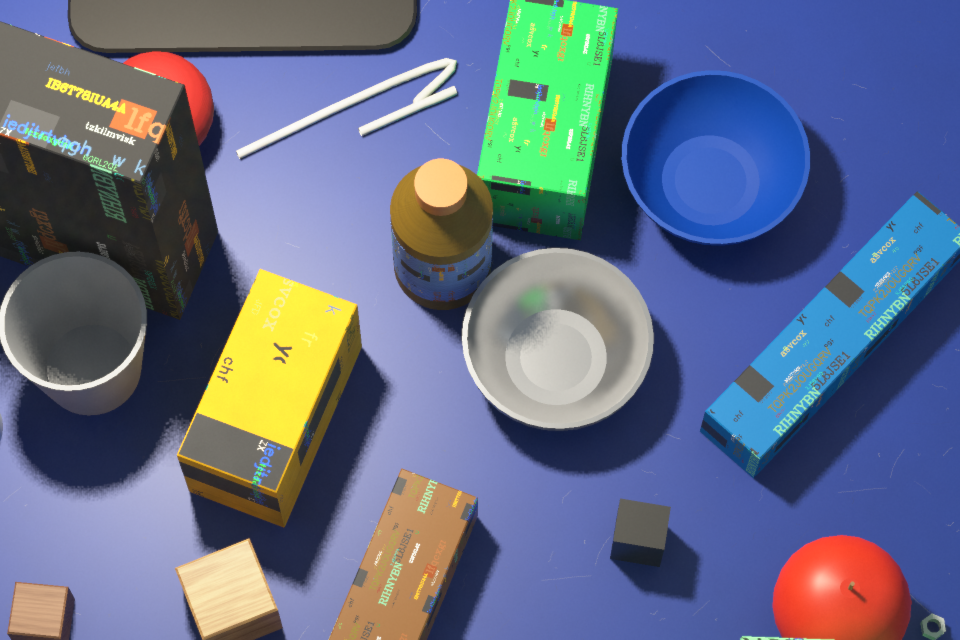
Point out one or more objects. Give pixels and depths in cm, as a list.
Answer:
- box [833,335]: 161.3 cm
- bowl [715,157]: 169.1 cm

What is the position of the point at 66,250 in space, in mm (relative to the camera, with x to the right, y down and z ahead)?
(-244, -41, 1611)

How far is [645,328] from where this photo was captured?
162.0 cm

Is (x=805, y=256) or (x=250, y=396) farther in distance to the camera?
(x=805, y=256)

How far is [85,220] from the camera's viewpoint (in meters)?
1.547

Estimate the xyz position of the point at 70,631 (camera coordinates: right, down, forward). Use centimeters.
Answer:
(-23.9, 18.2, 159.1)

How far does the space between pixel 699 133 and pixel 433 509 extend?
0.994ft

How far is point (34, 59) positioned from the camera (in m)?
1.479

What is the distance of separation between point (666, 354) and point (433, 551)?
0.198m

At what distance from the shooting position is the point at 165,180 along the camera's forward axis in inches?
59.27

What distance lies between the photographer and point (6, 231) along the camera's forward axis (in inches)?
63.75

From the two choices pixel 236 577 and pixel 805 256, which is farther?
pixel 805 256

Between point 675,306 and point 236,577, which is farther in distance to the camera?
point 675,306

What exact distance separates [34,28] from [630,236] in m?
0.400

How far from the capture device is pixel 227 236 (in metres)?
1.676

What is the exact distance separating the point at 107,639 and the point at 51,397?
14.6 centimetres

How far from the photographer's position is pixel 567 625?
159.4cm

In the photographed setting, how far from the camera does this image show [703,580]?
63.13 inches
